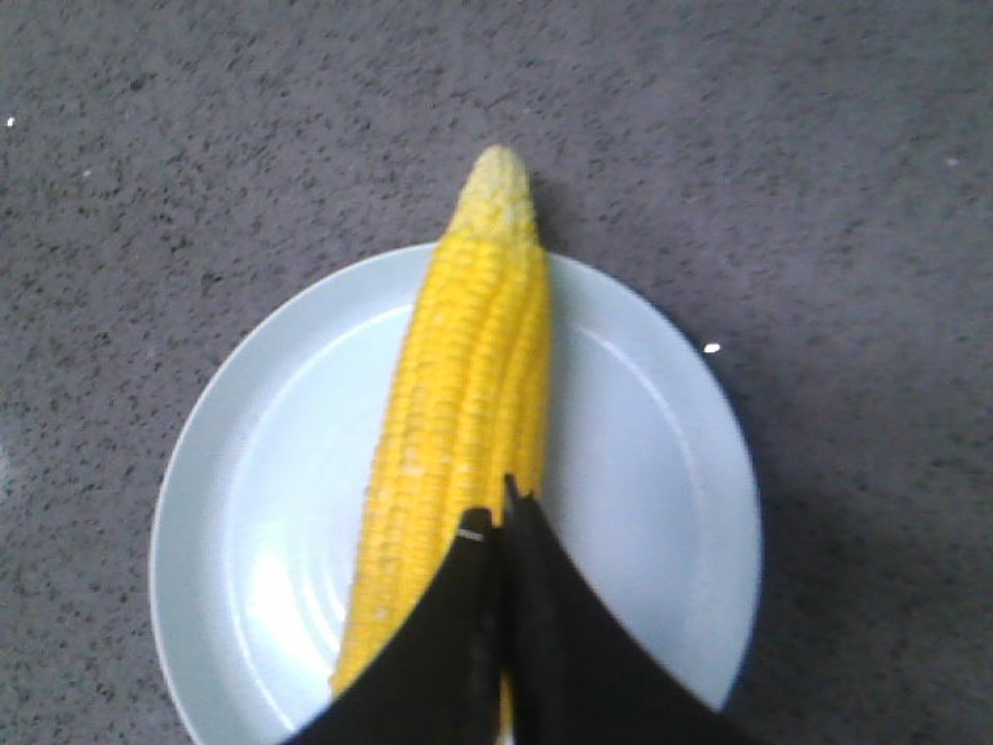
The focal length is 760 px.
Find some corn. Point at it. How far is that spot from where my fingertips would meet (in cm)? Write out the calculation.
Where the fingertips would meet: pixel (511, 564), depth: about 11.7 cm
Corn: pixel (463, 426), depth: about 20.7 cm
Forward = object depth - fingertip depth = 20.7 - 11.7 = 9.0 cm
Right of the fingertips: about -1.1 cm
Down from the fingertips: about -1.3 cm
Straight-line distance = sqrt(forward^2 + right^2 + down^2) = sqrt(9.0^2 + (-1.1)^2 + (-1.3)^2) = 9.2 cm
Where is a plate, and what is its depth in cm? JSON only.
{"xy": [649, 485], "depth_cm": 23.7}
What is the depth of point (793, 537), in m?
0.23
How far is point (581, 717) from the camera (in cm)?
6.4
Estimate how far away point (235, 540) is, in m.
0.25
